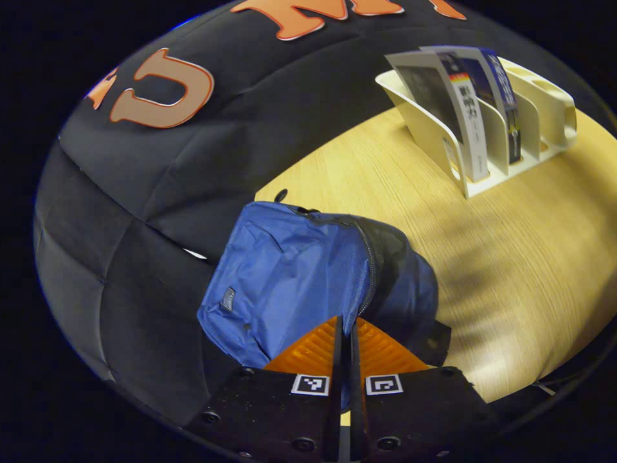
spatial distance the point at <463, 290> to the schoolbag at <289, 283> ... 238 mm
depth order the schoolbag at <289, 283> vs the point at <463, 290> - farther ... The schoolbag at <289, 283>
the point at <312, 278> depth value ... 277 mm
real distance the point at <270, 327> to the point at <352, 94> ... 635 mm
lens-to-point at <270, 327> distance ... 266 mm
